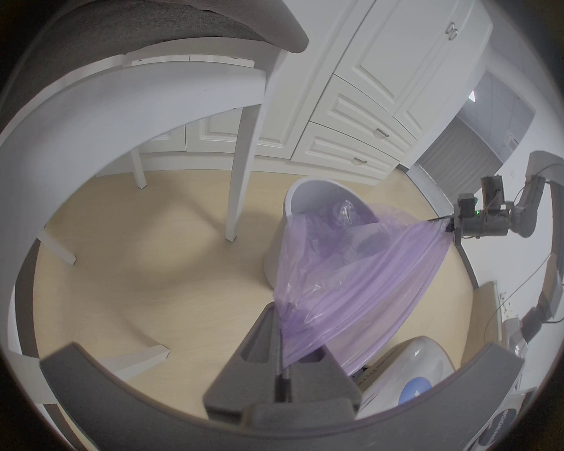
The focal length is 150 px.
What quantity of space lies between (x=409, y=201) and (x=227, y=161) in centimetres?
165.6

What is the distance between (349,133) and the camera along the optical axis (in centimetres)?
55.9

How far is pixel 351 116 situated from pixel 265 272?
64.2 cm

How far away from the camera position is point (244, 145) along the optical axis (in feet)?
0.644

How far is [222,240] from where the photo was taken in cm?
40.2

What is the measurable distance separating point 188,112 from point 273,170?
60.6 centimetres

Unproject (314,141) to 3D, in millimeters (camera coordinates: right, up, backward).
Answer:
(131, 344, -558)

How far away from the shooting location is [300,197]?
0.298 metres

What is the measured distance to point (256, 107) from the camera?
15.1 centimetres

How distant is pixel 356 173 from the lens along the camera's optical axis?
83.3 cm

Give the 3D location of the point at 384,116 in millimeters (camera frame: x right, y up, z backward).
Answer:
(456, 487, -502)

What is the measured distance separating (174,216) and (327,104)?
24.20 inches

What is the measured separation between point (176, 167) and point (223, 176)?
0.183 m

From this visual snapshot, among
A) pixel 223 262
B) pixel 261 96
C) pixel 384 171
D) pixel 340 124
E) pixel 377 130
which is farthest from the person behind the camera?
pixel 384 171

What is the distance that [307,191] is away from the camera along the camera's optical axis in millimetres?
307

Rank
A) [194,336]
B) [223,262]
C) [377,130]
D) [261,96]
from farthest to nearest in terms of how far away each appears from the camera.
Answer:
[377,130] → [223,262] → [194,336] → [261,96]

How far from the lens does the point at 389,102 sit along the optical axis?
43.9 cm

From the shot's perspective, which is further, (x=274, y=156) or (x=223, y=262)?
(x=274, y=156)

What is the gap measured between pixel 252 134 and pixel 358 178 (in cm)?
90.0

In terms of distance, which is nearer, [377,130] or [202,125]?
[202,125]

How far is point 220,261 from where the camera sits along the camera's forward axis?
1.215ft

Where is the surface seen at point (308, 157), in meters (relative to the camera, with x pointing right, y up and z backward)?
(0.114, 0.301, -0.623)

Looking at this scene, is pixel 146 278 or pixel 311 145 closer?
pixel 146 278
